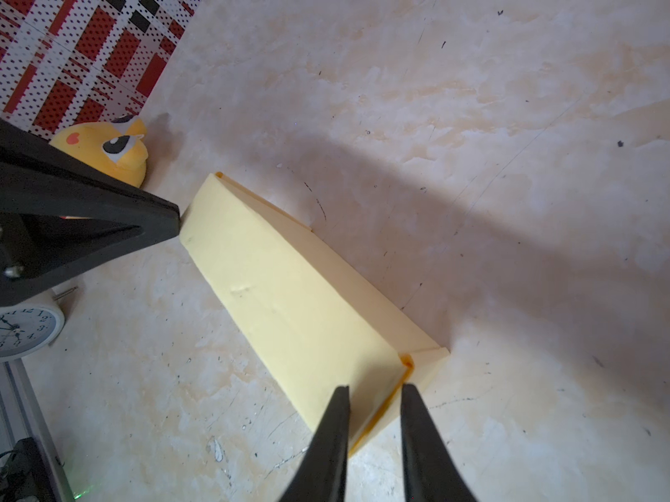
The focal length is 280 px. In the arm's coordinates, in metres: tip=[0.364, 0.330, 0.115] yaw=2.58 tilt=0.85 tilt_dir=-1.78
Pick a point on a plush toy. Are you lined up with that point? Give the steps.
Plush toy: at (105, 143)
Spot straight below the gripper: (371, 407)
Error right in the picture ≈ -0.344 m
Error up in the picture ≈ 0.220 m
Picture right, in the arm's axes = (cos(yaw), sin(yaw)) = (cos(2.58), sin(2.58)) = (-0.846, 0.533)
Picture up, in the arm's axes = (-sin(yaw), cos(yaw)) = (-0.533, -0.846)
Move = error right * picture right + error up * picture up = -0.344 * (-0.846, 0.533) + 0.220 * (-0.533, -0.846) = (0.174, -0.369) m
Target = tip + move = (0.364, 0.330) + (0.174, -0.369) = (0.538, -0.039) m
Length of the move = sqrt(0.174^2 + (-0.369)^2) = 0.408 m
Lined up (within 0.02 m)? 0.408 >= 0.02, so no
